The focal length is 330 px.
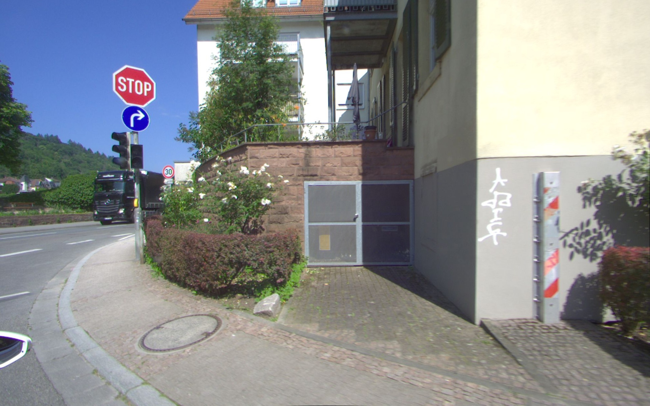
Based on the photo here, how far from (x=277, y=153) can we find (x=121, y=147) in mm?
3955

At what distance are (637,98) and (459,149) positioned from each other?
5.65 ft

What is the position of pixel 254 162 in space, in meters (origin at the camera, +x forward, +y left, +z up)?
(6.63, 1.41, 0.90)

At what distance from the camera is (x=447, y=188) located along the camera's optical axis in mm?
4572

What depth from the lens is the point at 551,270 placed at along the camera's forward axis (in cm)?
341

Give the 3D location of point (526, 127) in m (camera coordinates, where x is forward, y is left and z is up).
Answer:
(3.49, -2.11, 0.83)

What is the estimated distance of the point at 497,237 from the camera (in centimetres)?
350

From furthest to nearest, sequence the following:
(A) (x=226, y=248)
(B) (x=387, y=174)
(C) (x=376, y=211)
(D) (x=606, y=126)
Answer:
(C) (x=376, y=211) > (B) (x=387, y=174) > (A) (x=226, y=248) > (D) (x=606, y=126)

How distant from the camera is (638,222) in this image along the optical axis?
3.40 m

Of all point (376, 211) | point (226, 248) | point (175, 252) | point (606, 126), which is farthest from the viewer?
point (376, 211)

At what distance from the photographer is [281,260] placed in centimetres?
472

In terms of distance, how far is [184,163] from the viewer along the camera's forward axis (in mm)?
15959

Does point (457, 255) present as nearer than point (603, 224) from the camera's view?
No

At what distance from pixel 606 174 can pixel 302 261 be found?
15.4ft

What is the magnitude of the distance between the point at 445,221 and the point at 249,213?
306 cm

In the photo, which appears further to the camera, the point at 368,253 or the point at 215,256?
the point at 368,253

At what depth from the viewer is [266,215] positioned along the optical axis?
5383 millimetres

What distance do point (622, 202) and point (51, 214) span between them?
103 feet

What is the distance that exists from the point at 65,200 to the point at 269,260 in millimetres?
33026

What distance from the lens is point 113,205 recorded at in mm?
24689

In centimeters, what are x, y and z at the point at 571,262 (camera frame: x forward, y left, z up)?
(343, -254, -53)

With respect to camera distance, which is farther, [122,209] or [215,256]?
[122,209]

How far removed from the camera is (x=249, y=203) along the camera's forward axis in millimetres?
5301
